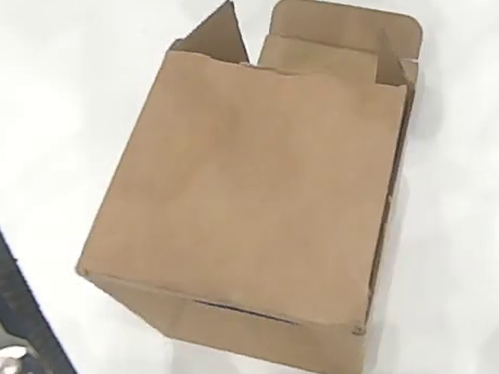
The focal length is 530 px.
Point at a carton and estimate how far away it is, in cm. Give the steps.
Location: (257, 214)
Opposite edges: (124, 151), (390, 201)
Apparent span = √((390 − 124)² + (201 − 151)²) = 271 px
True span ≈ 8.1 cm
Distance = focal length × true span / apparent span = 530 × 8.1 / 271 = 15.8 cm
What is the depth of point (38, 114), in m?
0.267
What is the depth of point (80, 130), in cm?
26.0
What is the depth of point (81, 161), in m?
0.252
